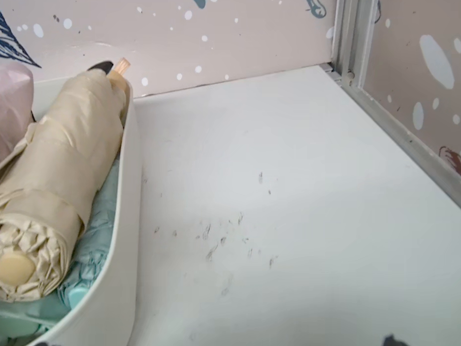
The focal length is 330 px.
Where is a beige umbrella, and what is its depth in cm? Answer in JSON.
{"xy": [35, 197], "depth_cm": 15.4}
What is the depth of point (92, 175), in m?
0.188
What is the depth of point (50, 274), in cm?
16.4
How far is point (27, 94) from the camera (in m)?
0.220
